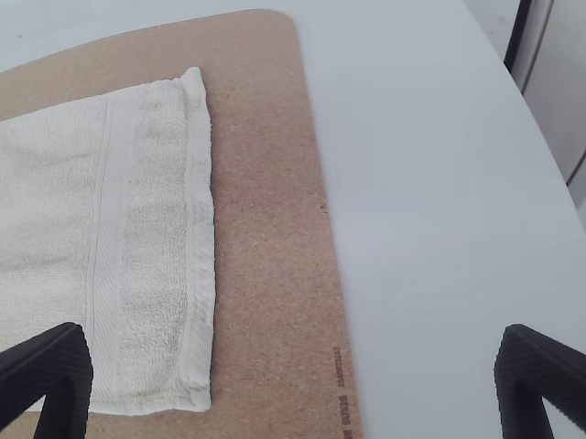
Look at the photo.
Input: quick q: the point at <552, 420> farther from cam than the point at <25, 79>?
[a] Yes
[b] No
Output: b
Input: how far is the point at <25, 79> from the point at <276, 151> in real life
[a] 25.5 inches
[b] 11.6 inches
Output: b
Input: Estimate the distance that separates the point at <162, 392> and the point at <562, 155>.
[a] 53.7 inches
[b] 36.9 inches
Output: b
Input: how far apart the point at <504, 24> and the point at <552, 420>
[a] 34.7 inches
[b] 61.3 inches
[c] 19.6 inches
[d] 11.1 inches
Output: a
